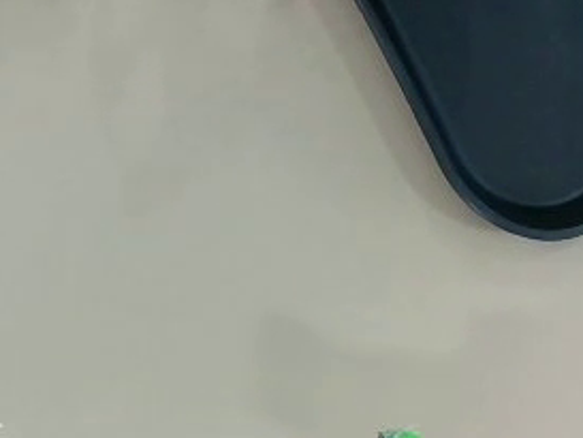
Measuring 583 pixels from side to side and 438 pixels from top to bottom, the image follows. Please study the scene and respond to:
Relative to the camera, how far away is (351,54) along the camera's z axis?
1.097ft

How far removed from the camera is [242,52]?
0.326 m

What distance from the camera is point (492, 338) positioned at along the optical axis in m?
0.350

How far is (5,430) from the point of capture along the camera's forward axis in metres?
0.314

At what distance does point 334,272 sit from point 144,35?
0.130m

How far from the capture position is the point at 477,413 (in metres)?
0.350

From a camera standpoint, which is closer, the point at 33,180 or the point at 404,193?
the point at 33,180

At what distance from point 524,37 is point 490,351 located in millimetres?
145

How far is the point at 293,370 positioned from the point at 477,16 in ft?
0.587

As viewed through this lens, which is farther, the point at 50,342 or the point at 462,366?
the point at 462,366

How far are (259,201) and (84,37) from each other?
10.3cm

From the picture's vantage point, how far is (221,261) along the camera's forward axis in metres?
0.328

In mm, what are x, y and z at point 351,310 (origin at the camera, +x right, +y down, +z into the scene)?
(27, 40, 338)

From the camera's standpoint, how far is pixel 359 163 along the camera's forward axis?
33.6 centimetres

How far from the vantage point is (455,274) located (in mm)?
346

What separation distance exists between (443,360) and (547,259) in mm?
69

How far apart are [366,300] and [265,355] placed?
0.165ft

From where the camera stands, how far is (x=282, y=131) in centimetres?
33.0

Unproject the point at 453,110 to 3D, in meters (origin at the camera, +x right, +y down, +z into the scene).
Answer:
(0.073, -0.048, 0.338)

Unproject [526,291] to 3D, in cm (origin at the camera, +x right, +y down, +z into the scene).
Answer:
(11.1, 3.2, 35.2)
